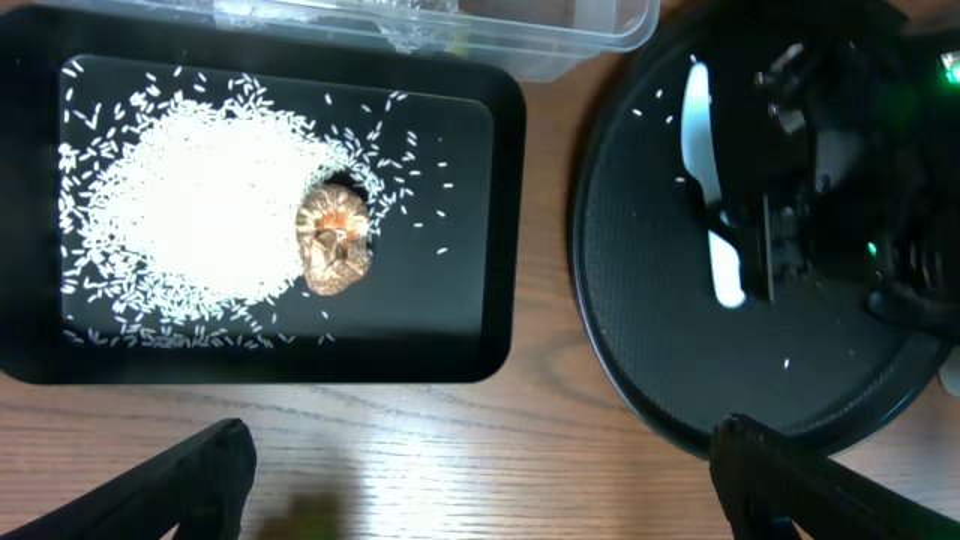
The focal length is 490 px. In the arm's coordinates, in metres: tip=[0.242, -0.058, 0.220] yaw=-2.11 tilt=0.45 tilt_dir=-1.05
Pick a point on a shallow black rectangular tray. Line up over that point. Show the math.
Shallow black rectangular tray: at (422, 320)
Going straight down, the gripper lands at: (401, 297)
Gap right in the image ≈ 0.013 m
Gap up in the image ≈ -0.016 m
Image right, in the arm's axes = (cos(yaw), sin(yaw)) = (cos(-2.11), sin(-2.11)) = (-0.513, -0.858)
Image up, in the arm's axes = (-sin(yaw), cos(yaw)) = (0.858, -0.513)
Move = gap right × image right + gap up × image up = 0.013 × (-0.513, -0.858) + (-0.016) × (0.858, -0.513) = (-0.020, -0.003) m
Target = tip + move = (0.242, -0.058) + (-0.020, -0.003) = (0.222, -0.061) m
Length of the move = √((-0.020)² + (-0.003)²) = 0.02022 m
Lined up already (within 0.02 m)? 0.02022 ≥ 0.02, so no
